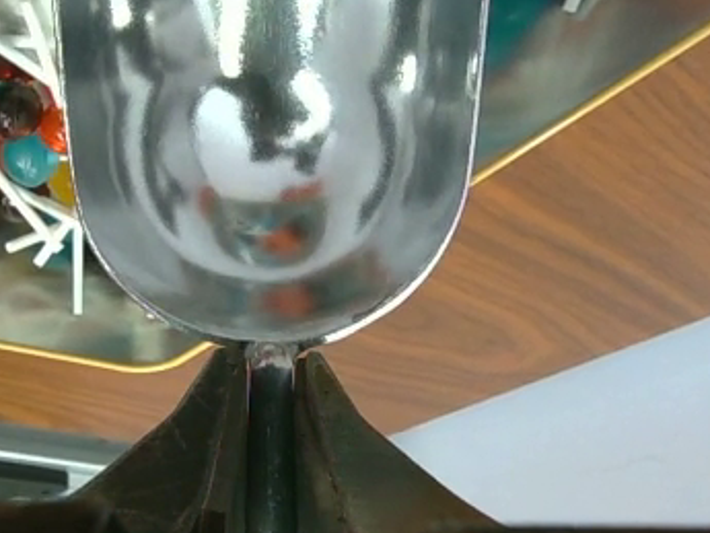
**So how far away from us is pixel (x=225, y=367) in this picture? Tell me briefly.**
The estimated depth of pixel (x=225, y=367) from the camera is 12.7 cm.

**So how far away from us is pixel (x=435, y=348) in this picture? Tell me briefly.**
The estimated depth of pixel (x=435, y=348) from the camera is 37.4 cm.

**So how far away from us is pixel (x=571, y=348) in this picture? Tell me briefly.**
The estimated depth of pixel (x=571, y=348) from the camera is 40.1 cm.

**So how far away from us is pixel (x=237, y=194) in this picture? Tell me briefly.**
The estimated depth of pixel (x=237, y=194) from the camera is 11.7 cm.

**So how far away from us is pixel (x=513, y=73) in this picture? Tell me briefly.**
The estimated depth of pixel (x=513, y=73) from the camera is 16.6 cm.

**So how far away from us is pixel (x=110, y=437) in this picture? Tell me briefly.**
The estimated depth of pixel (x=110, y=437) from the camera is 42.1 cm.

